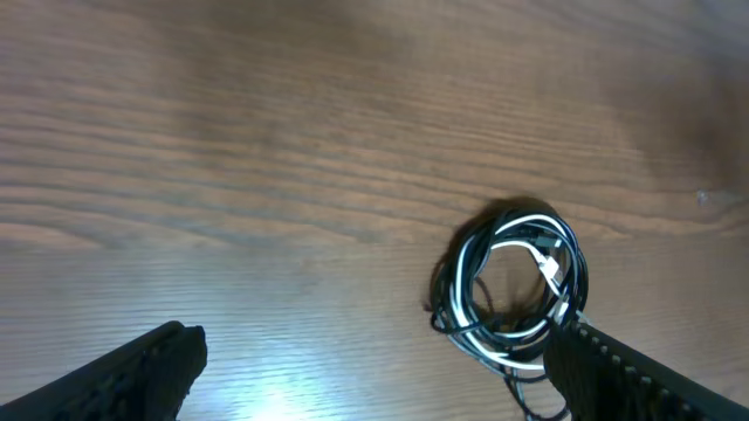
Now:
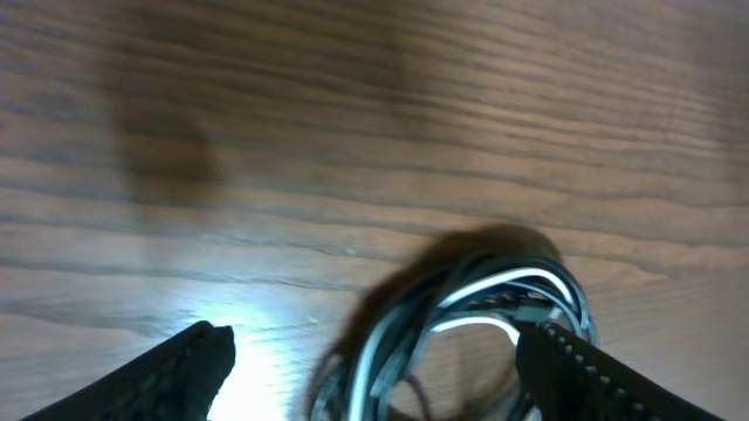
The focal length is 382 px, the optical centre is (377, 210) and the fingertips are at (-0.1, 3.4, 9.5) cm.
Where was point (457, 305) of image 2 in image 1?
[503, 232]
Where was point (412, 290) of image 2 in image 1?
[478, 227]
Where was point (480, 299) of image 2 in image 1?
[515, 231]
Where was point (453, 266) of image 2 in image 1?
[498, 215]
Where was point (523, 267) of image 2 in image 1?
[535, 214]
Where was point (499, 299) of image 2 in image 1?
[526, 233]
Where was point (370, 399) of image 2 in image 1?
[465, 278]
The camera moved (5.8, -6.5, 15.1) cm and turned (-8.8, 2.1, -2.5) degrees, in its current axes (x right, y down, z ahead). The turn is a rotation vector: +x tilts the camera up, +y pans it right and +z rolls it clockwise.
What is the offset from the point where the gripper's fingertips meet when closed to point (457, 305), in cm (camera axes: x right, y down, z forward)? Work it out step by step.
In image 1: (503, 232)
Lens distortion: small
Without the rotation = (503, 232) rotated by (8.8, -2.1, 2.5) degrees = (488, 178)
Disparity in y = 178 - 305 = -127 px
Pixels from centre = 178 - 210 = -32 px
Depth = (focal length × move down - pixels from centre × move ahead) / disparity = (382 × (-6.5) - (-32) × 15.1) / (-127) = (-2483 - (-483.2)) / (-127) = -1999.8 / (-127) = 15.7 cm
Right of the camera = (x - centre x) × depth / focal length = (457 - 377) × 15.7 / 382 = 3.3 cm
Down from the camera = (y - centre y) × depth / focal length = (305 - 210) × 15.7 / 382 = 3.9 cm
From the fingertips = (right, down, depth) - fingertips = (3.3, 3.9, 15.7) - (-0.1, 3.4, 9.5) = (3.4, 0.5, 6.2) cm
Would the fingertips close on that exact spot? no
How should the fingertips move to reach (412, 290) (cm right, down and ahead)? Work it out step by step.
In image 1: (478, 227)
Lens distortion: small
Without the rotation = (478, 227) rotated by (8.8, -2.1, 2.5) degrees = (464, 172)
Disparity in y = 172 - 290 = -118 px
Pixels from centre = 172 - 210 = -38 px
Depth = (focal length × move down - pixels from centre × move ahead) / disparity = (382 × (-6.5) - (-38) × 15.1) / (-118) = (-2483 - (-573.8)) / (-118) = -1909.2 / (-118) = 16.2 cm
Right of the camera = (x - centre x) × depth / focal length = (412 - 377) × 16.2 / 382 = 1.5 cm
Down from the camera = (y - centre y) × depth / focal length = (290 - 210) × 16.2 / 382 = 3.4 cm
From the fingertips = (right, down, depth) - fingertips = (1.5, 3.4, 16.2) - (-0.1, 3.4, 9.5) = (1.6, 0.0, 6.7) cm
Would the fingertips close on that exact spot? no
